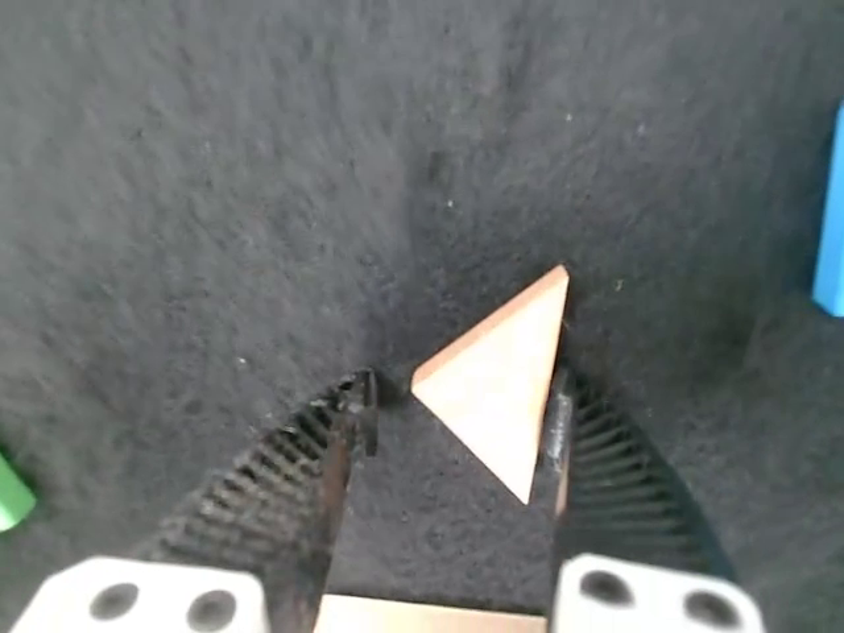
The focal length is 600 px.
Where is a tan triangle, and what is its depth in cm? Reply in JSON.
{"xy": [484, 385], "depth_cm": 11.6}
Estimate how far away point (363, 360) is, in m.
0.123
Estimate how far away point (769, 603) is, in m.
0.145
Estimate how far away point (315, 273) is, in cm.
11.5
